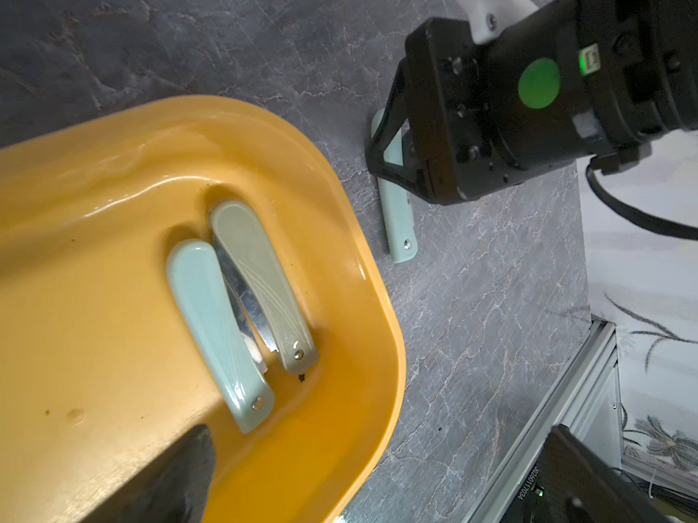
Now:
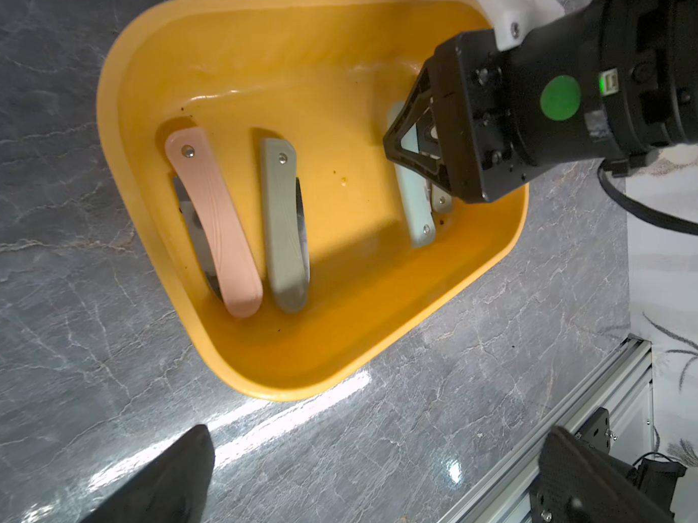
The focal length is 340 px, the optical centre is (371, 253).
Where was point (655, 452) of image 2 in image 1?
[623, 428]
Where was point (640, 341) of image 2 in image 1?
[603, 323]
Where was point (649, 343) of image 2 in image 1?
[613, 325]
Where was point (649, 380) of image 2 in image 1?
[614, 362]
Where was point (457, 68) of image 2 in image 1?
moved
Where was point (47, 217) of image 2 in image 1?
out of view
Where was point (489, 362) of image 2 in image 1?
[406, 467]
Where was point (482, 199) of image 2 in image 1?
moved
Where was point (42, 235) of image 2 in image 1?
out of view
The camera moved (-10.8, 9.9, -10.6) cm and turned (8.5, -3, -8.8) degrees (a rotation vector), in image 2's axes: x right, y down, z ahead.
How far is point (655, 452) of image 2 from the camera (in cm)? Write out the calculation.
In image 1: (623, 428)
Lens distortion: small, but non-square pixels can throw off triangulation
Estimated depth ≈ 65.2 cm
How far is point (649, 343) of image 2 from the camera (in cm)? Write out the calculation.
In image 1: (613, 325)
Lens distortion: small
Corrected for the turn = (613, 325) rotated by (-8.5, 3, 8.8) degrees = (636, 426)
Parallax in y = 426 − 343 = 83 px
Pixels from centre = 426 − 253 = 173 px
Depth = (focal length × move down − pixels from centre × move ahead) / parallax = (340 × 9.9 − 173 × (-10.6)) / 83 = (3366 − (-1833.8)) / 83 = 5199.8 / 83 = 62.6 cm
